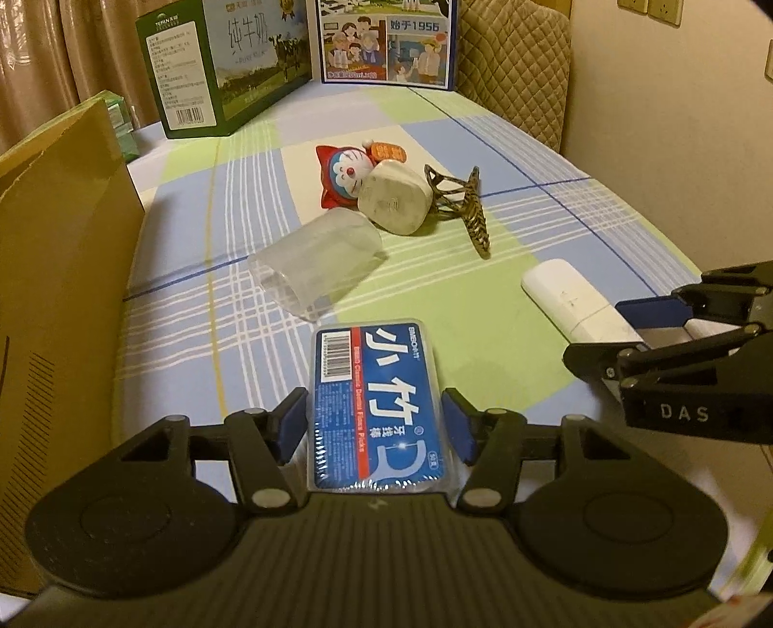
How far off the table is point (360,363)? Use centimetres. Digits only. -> 3.6
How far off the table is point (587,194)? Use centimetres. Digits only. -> 0.0
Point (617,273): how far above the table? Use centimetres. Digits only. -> 0.0
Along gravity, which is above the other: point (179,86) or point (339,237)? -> point (179,86)
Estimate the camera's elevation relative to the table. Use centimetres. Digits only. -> 16.5
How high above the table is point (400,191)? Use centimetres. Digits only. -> 3.2
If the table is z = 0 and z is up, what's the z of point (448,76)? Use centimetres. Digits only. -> 2.7
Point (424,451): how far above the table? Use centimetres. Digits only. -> 3.8
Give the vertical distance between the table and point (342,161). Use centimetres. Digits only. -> 4.0
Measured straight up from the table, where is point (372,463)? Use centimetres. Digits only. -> 3.8
